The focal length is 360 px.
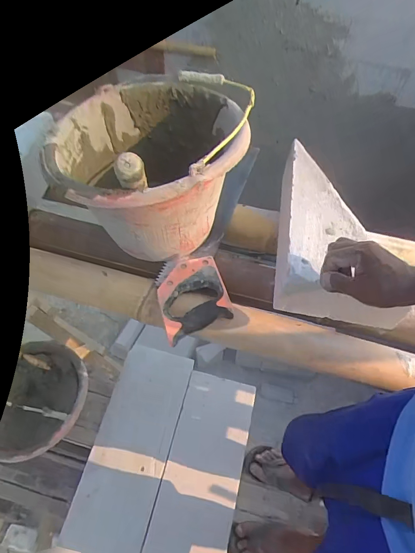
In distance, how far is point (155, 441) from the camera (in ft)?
3.282

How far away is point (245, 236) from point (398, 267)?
0.343 metres

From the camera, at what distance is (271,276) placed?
65.2cm

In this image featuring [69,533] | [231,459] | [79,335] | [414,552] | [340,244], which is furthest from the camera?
[79,335]

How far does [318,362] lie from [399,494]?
0.206 m

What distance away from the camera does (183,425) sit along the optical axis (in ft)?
3.380

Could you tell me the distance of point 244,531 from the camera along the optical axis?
95.5 cm

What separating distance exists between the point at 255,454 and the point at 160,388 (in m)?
0.326

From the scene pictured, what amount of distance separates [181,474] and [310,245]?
722 millimetres

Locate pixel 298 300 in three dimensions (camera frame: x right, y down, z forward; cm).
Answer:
(14.3, 3.9, 57.1)

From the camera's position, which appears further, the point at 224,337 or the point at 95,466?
the point at 95,466

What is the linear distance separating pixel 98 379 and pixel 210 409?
917mm

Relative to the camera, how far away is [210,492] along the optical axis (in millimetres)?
938

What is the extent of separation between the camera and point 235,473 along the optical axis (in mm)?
998

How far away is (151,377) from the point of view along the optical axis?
1.036 metres

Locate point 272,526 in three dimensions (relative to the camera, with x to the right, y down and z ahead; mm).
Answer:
(172, 660, 959)

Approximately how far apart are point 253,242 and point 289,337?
0.736 feet

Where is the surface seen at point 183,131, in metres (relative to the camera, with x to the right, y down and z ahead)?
(-0.043, -0.252, 0.630)

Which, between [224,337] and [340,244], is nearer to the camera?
[340,244]

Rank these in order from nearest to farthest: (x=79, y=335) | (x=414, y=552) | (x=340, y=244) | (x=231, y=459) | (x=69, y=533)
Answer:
(x=414, y=552), (x=340, y=244), (x=69, y=533), (x=231, y=459), (x=79, y=335)

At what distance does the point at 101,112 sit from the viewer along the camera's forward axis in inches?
23.57

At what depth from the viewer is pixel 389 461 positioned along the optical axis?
1.428 ft

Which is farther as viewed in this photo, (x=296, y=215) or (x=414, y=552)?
(x=296, y=215)
